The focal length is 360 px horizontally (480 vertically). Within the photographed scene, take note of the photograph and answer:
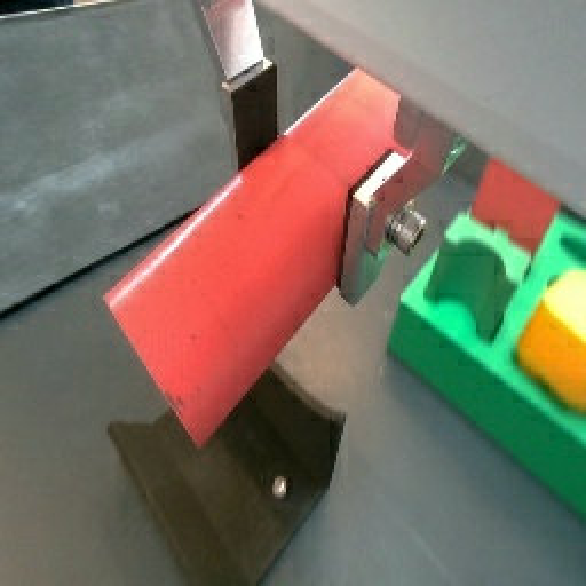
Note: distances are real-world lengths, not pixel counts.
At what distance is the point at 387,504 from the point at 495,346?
0.130 meters

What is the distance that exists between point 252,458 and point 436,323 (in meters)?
0.171

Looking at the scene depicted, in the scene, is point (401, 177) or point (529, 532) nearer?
point (401, 177)

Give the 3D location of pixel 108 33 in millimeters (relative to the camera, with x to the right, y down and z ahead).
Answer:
(-209, -229, 416)

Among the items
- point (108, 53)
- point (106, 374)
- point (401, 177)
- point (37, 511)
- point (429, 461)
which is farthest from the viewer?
point (108, 53)

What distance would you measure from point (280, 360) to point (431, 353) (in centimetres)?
13.4

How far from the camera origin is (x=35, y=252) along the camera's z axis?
13.82 inches

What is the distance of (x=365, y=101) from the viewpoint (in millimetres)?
153

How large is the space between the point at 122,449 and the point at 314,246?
0.600 feet

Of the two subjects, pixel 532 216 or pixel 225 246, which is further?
pixel 532 216

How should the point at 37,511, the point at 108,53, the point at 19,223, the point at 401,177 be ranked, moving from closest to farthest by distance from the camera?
1. the point at 401,177
2. the point at 37,511
3. the point at 19,223
4. the point at 108,53

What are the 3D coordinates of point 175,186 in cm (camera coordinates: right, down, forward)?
(-13.5, -9.7, 43.3)

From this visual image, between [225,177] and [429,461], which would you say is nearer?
[429,461]

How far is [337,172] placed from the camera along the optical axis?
0.450ft

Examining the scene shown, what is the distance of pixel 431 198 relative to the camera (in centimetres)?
50.4

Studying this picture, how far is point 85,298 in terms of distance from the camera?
35.8 centimetres

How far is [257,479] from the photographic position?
0.856 feet

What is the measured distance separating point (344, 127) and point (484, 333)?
8.29 inches

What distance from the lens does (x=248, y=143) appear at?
15.8 cm

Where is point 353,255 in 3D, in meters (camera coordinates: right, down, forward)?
(0.025, -0.011, 0.133)

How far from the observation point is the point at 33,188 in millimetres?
356

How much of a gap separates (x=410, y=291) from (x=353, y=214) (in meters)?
0.213

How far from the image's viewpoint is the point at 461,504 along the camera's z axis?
266 millimetres
